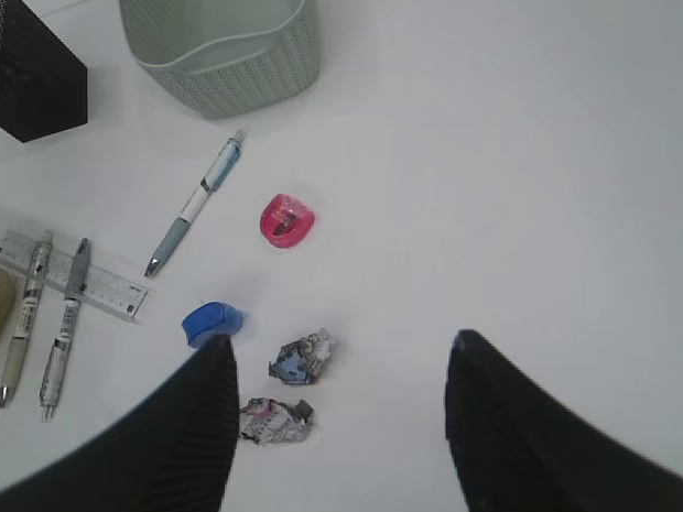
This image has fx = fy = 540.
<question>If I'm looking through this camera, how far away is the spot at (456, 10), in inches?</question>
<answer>18.9</answer>
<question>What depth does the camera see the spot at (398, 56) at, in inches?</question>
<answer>18.8</answer>
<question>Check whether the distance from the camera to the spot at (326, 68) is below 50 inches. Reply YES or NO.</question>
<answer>YES.</answer>
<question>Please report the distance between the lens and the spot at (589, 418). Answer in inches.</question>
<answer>13.9</answer>
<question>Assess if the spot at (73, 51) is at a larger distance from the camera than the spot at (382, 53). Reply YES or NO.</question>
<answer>YES.</answer>
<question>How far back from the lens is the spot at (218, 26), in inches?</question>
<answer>20.9</answer>
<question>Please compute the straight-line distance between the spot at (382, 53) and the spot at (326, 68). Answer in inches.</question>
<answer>2.1</answer>
